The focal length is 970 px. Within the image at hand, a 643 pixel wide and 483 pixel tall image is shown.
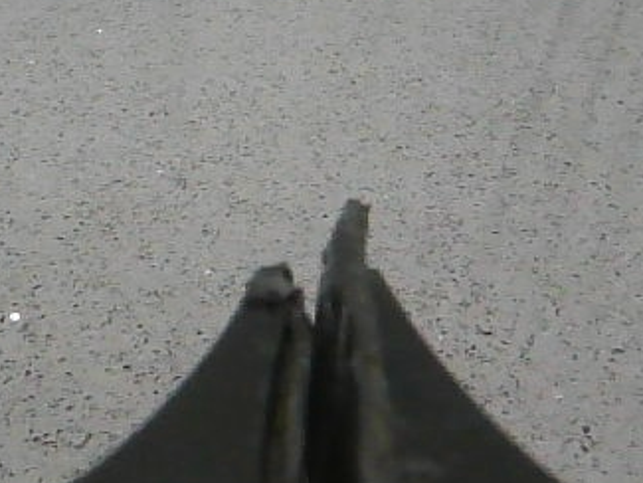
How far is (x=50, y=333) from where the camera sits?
35.5cm

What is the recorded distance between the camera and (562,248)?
404 millimetres

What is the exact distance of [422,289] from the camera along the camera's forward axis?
380 millimetres

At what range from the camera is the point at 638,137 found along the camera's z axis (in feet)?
1.559

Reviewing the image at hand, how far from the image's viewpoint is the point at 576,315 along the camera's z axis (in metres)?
0.372

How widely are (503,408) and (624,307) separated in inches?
2.96

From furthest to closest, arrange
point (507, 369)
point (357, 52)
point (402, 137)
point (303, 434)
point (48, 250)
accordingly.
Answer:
point (357, 52) > point (402, 137) > point (48, 250) > point (507, 369) > point (303, 434)

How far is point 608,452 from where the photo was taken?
12.69 inches

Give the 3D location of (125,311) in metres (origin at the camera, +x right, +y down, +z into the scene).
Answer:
(-0.072, 0.025, 0.366)

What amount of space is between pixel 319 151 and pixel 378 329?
35.8 cm

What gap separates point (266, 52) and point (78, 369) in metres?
0.248

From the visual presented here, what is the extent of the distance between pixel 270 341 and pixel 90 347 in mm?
263

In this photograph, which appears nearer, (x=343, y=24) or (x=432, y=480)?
(x=432, y=480)

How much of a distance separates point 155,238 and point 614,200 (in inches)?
7.92

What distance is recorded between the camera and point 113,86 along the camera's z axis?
49.8 cm

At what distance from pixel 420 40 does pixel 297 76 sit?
0.085 metres

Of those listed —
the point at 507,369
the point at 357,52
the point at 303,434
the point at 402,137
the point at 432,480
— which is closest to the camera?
the point at 432,480

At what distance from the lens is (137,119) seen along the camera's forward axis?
0.473m

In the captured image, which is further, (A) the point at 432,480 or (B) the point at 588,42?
(B) the point at 588,42

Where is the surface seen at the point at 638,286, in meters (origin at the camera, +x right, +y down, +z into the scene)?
(0.124, 0.017, 0.386)

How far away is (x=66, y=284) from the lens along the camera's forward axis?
1.235ft

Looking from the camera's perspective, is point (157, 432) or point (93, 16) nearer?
point (157, 432)

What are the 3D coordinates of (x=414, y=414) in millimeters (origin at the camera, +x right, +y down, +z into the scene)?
(8, 15, 86)
